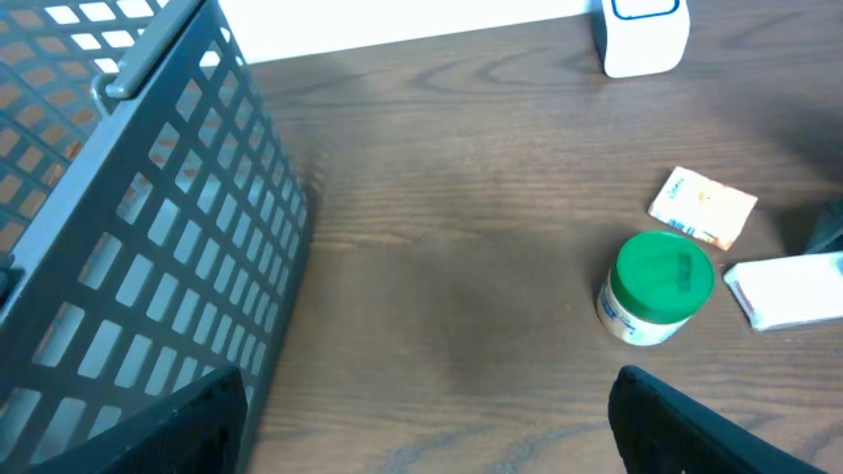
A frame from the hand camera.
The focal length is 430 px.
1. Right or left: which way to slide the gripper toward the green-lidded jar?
Right for the green-lidded jar.
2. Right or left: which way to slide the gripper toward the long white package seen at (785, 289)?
Right for the long white package seen at (785, 289).
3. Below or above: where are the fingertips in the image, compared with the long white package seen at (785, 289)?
The fingertips appear below the long white package seen at (785, 289) in the image.
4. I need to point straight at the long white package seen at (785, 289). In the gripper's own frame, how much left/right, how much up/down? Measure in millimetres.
Move 294 mm to the right and 117 mm down.
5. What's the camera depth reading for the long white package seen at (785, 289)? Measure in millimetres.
Estimated at 345 mm.
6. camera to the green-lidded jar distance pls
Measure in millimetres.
I'd estimate 303 mm.
